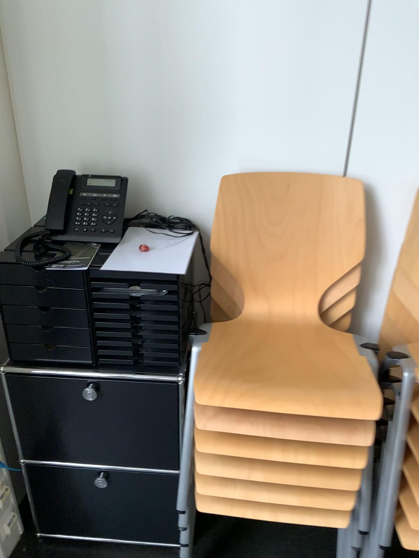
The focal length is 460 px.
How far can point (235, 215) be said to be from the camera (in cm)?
134

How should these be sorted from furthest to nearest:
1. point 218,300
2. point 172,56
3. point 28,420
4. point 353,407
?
point 28,420 > point 218,300 > point 172,56 > point 353,407

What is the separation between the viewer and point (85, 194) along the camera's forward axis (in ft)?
4.48

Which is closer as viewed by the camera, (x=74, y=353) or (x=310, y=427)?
(x=310, y=427)

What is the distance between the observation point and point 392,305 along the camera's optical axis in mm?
1375

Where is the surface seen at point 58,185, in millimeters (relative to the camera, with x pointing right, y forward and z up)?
(-478, 1483, 280)

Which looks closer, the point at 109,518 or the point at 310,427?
the point at 310,427

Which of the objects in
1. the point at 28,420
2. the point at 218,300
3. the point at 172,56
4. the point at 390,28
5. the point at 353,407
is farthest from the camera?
the point at 28,420

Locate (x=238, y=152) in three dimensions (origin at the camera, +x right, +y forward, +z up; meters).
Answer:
(0.09, 1.36, 0.35)

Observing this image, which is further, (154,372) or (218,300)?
(218,300)

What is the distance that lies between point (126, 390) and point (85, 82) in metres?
0.89

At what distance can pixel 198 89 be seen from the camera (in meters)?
1.30

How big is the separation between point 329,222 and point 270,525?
112cm

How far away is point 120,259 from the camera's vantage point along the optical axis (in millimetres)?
1188

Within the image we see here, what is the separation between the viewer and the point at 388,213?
1.35m

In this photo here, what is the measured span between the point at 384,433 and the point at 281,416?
1.07 ft

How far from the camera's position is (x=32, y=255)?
1188 mm

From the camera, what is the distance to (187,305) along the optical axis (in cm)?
158

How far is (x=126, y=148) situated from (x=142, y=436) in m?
0.85

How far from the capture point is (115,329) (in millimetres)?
1282

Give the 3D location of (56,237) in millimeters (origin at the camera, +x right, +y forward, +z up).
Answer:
(-413, 1262, 96)

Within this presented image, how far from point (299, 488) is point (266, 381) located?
1.06 feet

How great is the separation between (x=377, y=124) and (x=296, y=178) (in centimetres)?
26
